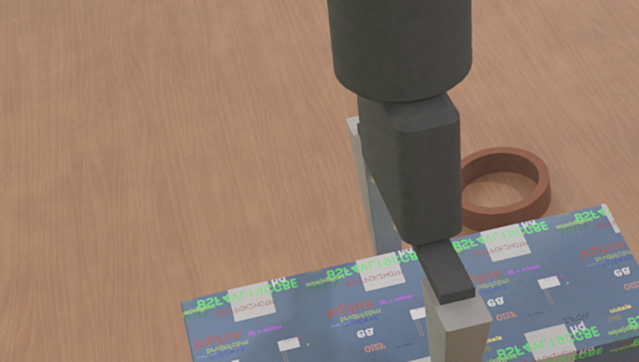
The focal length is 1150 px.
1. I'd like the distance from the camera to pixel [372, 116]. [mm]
459
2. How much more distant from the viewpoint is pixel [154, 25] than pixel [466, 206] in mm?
411
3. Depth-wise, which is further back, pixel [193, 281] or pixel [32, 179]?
pixel [32, 179]
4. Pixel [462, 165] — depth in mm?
1076
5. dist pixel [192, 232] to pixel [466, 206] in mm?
272
